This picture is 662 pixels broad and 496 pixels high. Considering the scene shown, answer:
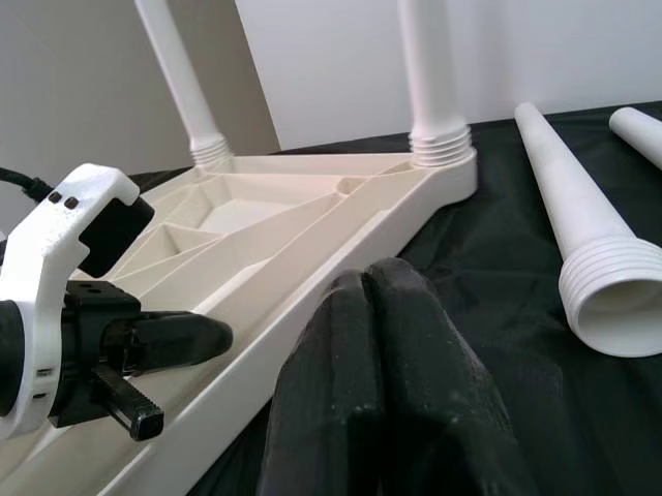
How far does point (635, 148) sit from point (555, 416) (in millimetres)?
276

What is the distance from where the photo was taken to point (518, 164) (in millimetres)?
390

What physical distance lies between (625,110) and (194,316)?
394mm

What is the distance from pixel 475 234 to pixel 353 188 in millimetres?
117

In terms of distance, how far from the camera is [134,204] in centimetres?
17.7

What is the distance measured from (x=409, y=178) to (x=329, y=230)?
7.9cm

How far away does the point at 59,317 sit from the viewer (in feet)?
0.50

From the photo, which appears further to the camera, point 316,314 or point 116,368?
point 116,368

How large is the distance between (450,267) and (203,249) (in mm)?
184

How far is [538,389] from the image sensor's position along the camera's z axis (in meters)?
0.18

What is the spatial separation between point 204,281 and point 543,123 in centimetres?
33.5

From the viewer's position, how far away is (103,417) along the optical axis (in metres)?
0.18

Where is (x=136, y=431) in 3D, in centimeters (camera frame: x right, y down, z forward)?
(-7.2, 7.0, 15.3)

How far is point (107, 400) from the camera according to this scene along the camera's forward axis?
0.16m

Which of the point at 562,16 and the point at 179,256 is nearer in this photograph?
the point at 179,256

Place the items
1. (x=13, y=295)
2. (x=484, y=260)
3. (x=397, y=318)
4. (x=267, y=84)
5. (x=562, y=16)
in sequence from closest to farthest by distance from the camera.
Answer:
(x=397, y=318), (x=13, y=295), (x=484, y=260), (x=562, y=16), (x=267, y=84)

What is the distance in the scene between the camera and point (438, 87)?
12.45 inches

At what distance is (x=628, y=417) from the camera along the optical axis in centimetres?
15.7

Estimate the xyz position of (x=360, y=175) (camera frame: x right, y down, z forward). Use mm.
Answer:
(27, -63, 390)

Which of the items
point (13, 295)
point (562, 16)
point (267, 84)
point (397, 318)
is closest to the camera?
point (397, 318)

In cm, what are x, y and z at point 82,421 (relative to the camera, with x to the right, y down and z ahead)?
(-9.9, 7.1, 16.6)

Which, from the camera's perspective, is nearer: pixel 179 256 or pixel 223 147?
pixel 179 256

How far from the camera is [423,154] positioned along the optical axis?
335mm
